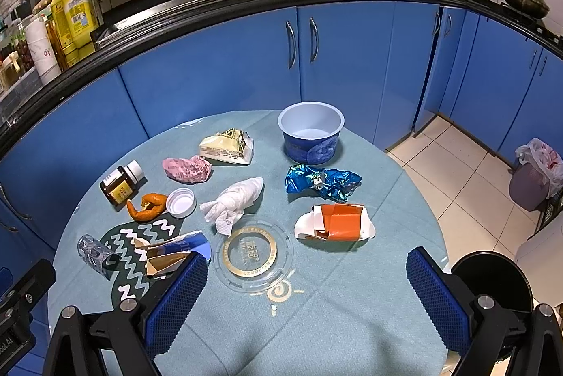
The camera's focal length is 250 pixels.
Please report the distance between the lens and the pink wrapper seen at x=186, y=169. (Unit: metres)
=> approx. 0.308 metres
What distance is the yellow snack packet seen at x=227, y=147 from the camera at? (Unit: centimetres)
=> approx. 32.6 centimetres
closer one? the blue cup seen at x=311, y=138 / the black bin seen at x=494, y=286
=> the blue cup
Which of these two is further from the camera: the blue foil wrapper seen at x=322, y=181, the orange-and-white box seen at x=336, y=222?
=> the blue foil wrapper
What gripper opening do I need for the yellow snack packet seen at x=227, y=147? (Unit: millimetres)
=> approx. 48 millimetres
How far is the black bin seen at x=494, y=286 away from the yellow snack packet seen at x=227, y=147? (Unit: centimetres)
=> approx. 59.5 centimetres
